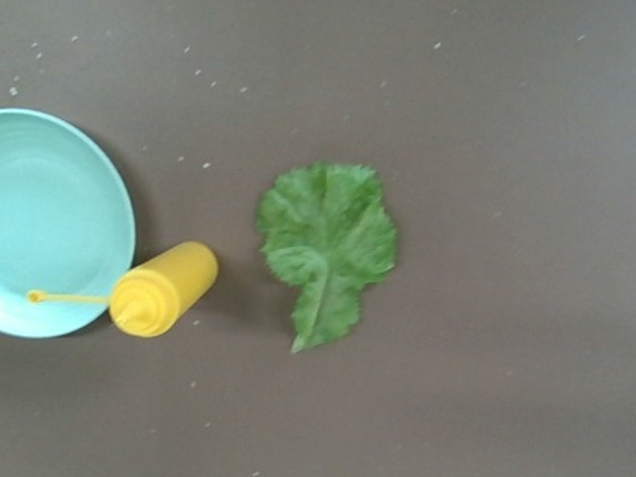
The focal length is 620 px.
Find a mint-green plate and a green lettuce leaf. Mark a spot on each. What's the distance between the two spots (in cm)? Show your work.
Mint-green plate: pixel (19, 200), depth ≈ 54.6 cm
Green lettuce leaf: pixel (327, 228), depth ≈ 52.6 cm
Difference in the image plane ≈ 27.6 cm
Depth difference = 54.6 − 52.6 = 2.0 cm
Total distance = √(difference in the image plane² + depth difference²) = √(27.6² + 2.0²) = 27.7 cm
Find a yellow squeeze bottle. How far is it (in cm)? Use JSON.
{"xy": [157, 289], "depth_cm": 40.7}
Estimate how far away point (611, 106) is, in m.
0.497
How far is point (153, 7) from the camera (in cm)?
50.4
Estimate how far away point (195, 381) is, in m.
0.578
